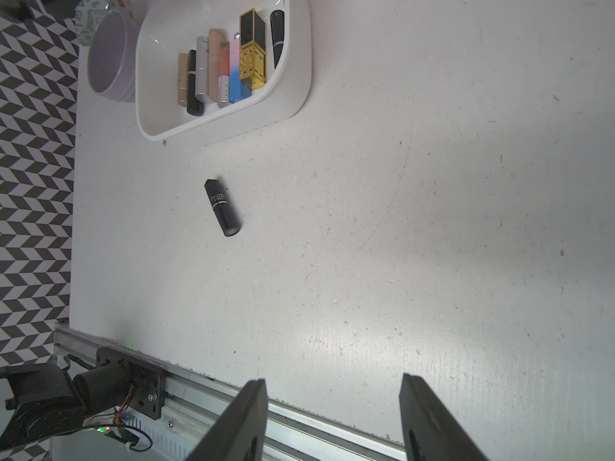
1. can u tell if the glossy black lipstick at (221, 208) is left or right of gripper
Left.
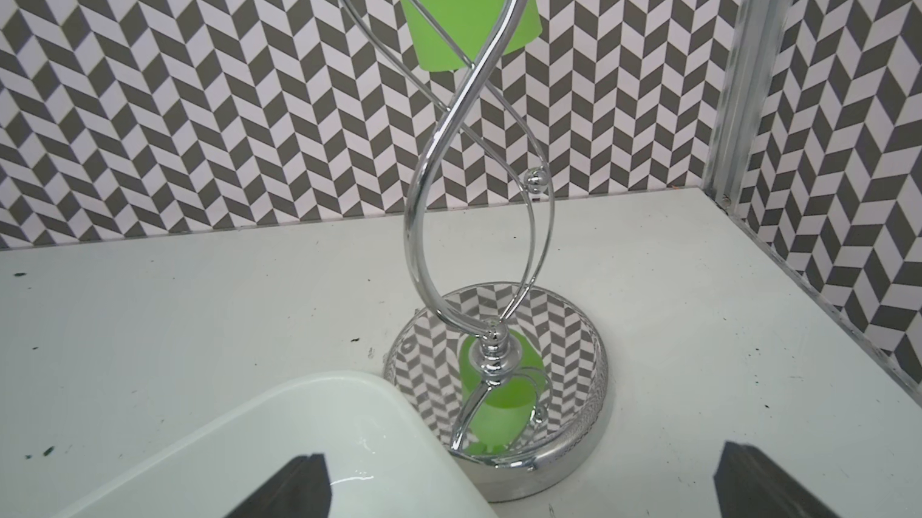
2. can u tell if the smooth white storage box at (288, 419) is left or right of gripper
Left.
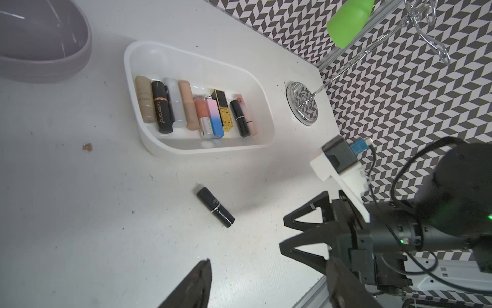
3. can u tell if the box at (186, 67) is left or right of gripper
Left.
